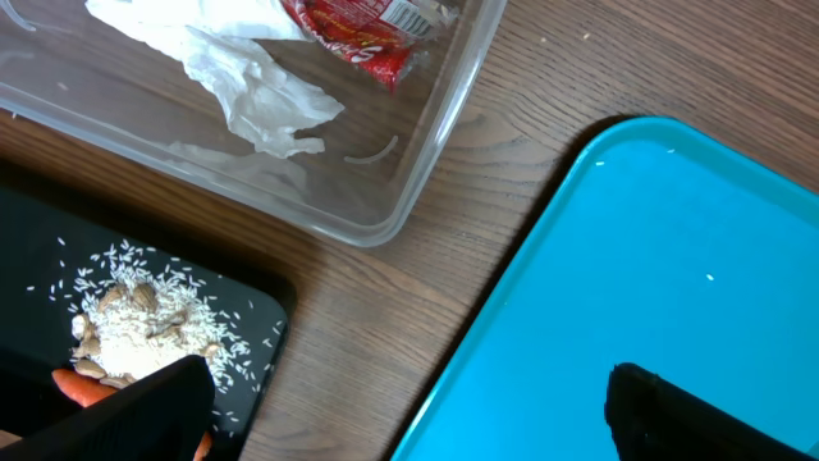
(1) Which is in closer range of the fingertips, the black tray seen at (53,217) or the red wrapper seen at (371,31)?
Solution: red wrapper
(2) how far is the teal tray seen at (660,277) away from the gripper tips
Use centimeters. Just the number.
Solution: 26.3
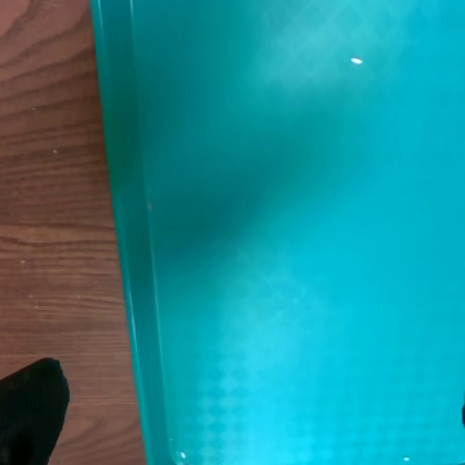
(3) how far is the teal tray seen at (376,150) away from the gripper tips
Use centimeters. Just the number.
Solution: 18.1
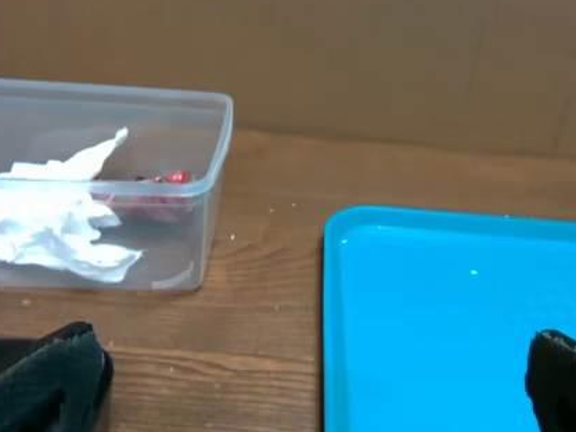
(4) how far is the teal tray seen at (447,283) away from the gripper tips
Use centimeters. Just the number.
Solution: 30.2
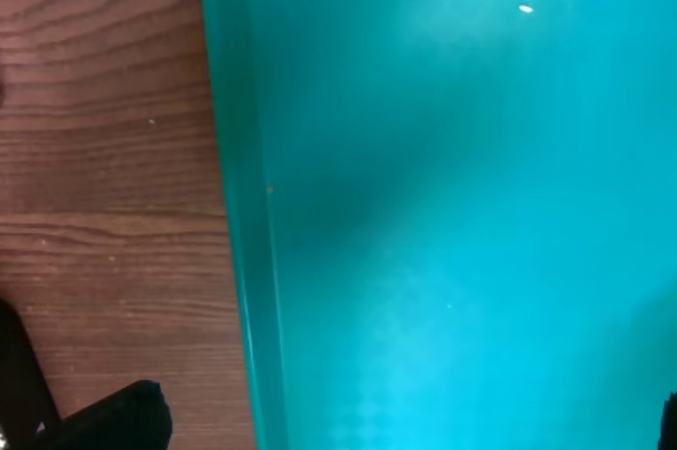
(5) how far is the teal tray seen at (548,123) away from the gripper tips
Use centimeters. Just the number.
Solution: 18.1
